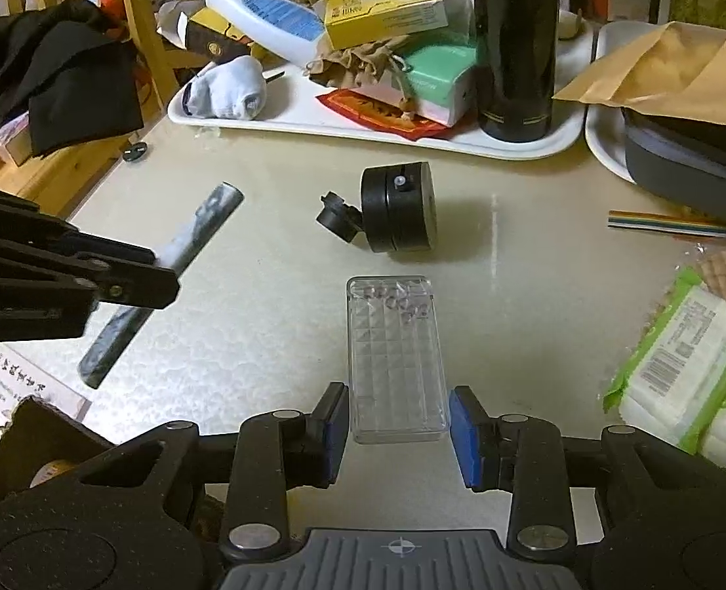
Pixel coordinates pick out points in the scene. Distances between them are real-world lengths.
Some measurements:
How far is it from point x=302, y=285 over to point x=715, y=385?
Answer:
0.264m
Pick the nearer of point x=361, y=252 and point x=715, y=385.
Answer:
point x=715, y=385
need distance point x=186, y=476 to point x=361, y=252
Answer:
0.276m
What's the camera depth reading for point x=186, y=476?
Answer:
0.077m
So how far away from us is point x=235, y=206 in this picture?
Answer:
0.225m
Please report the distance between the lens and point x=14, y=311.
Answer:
0.118m
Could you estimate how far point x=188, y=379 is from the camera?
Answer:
0.310m
